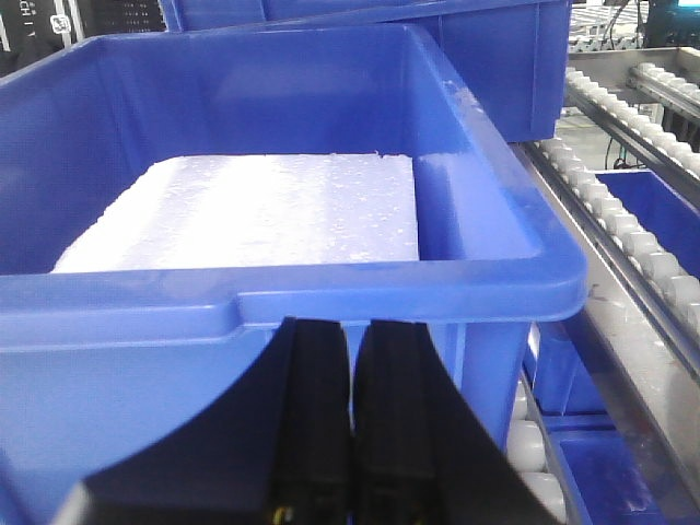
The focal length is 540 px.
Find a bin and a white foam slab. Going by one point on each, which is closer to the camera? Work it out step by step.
Bin: pixel (111, 123), depth ≈ 55.2 cm
White foam slab: pixel (252, 210), depth ≈ 41.6 cm
Depths: 41.6 < 55.2
Answer: white foam slab
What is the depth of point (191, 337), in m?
0.16
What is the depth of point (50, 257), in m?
0.42
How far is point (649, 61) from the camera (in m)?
1.02
